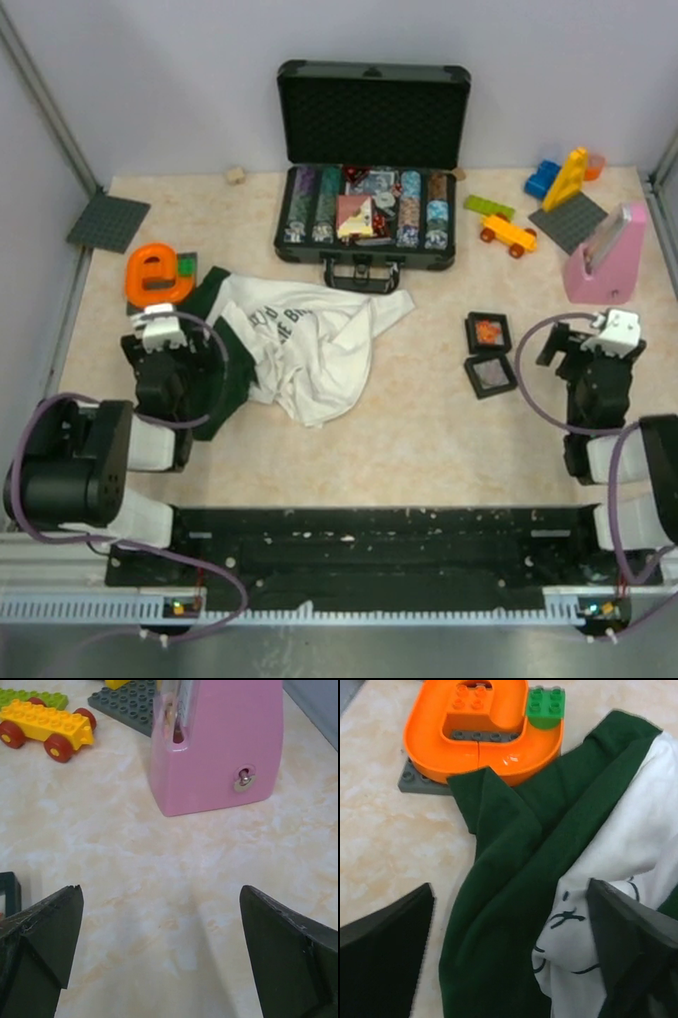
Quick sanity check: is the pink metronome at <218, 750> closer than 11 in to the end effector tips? yes
